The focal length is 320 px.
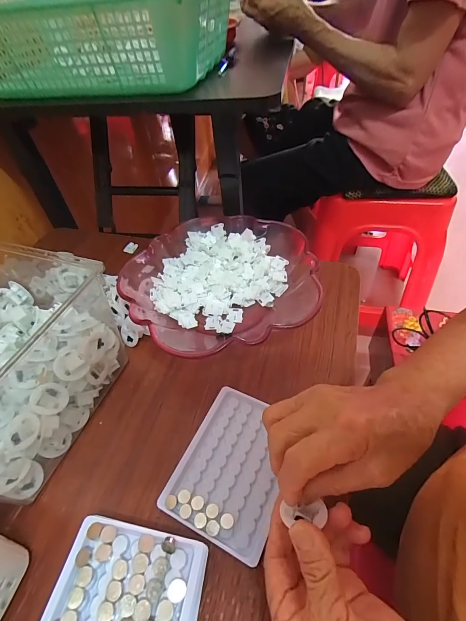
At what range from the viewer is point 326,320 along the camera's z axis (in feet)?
1.364

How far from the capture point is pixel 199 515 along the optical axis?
271mm

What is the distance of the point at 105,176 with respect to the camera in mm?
600

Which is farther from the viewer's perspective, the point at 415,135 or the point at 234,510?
the point at 415,135

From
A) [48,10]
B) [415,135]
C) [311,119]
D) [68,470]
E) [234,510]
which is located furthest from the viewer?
[311,119]

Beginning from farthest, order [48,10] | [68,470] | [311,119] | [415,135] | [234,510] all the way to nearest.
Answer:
[311,119] → [415,135] → [48,10] → [68,470] → [234,510]

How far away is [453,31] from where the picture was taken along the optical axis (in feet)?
1.727

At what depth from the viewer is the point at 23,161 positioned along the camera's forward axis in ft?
1.754

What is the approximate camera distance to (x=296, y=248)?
0.452 meters

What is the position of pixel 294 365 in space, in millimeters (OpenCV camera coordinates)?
(74, 66, 379)

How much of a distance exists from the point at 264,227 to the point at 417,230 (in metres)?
0.494

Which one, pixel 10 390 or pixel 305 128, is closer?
pixel 10 390

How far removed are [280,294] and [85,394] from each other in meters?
0.269

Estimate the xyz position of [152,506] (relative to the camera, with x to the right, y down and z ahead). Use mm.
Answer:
(-73, 178, 286)

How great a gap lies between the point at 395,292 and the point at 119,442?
1123 millimetres

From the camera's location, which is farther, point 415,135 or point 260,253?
point 415,135

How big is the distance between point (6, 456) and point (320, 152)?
79.5cm

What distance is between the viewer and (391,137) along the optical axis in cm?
61.8

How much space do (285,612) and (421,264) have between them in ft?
2.742

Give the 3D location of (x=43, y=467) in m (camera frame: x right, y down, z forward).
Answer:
(-0.189, 0.156, 0.314)

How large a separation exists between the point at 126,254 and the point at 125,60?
0.269 meters

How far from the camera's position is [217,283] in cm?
44.4

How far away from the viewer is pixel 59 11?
14.13 inches
